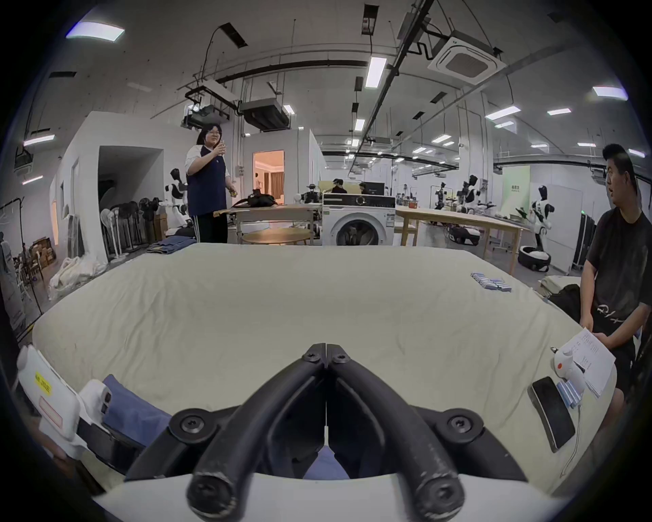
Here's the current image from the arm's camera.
- viewer distance to the spot at pixel (261, 150) (m): 5.61
- the spot at pixel (409, 112) camera range (m): 6.27
- the spot at pixel (268, 102) camera depth (m): 3.84
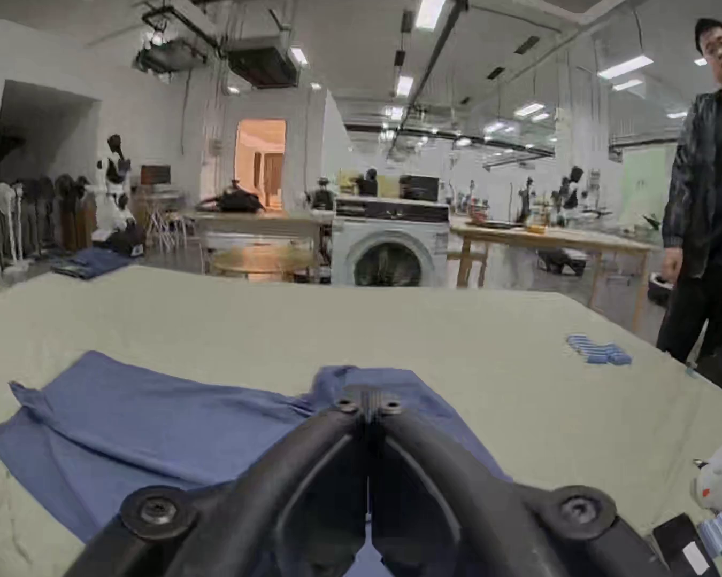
- viewer distance to the spot at pixel (118, 99) (m): 3.28
- the spot at pixel (463, 444) camera range (m): 0.35
- the spot at pixel (424, 334) camera depth (m): 0.69
